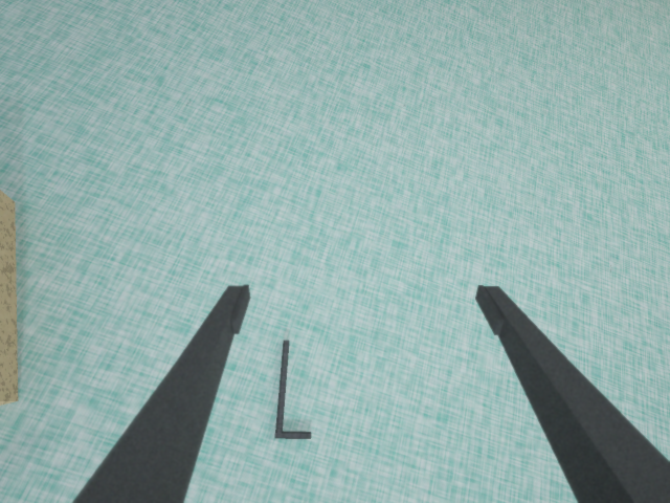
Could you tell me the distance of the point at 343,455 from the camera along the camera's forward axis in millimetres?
209

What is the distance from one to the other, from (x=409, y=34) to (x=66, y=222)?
31.5 cm

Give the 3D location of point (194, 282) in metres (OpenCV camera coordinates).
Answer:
(-0.084, 0.018, 0.225)

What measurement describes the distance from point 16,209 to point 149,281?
0.285 ft

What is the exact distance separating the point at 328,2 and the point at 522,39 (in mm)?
199

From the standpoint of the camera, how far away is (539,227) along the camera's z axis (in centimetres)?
29.7

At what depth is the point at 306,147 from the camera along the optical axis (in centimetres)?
27.6

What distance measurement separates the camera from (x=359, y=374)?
0.227 meters

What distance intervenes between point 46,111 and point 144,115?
5.8 cm

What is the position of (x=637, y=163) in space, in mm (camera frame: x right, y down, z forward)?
(279, -81, 348)

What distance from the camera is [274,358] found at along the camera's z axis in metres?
0.219

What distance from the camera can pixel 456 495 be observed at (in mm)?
215

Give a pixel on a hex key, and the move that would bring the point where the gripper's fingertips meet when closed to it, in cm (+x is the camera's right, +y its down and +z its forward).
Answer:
(281,402), offset (-4.0, 6.9, 7.3)

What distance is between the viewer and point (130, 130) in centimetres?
25.1

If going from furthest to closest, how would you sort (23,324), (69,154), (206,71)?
1. (206,71)
2. (69,154)
3. (23,324)

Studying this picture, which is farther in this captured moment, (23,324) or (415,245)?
(415,245)

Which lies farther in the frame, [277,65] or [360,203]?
[277,65]

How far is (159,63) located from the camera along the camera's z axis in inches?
10.80
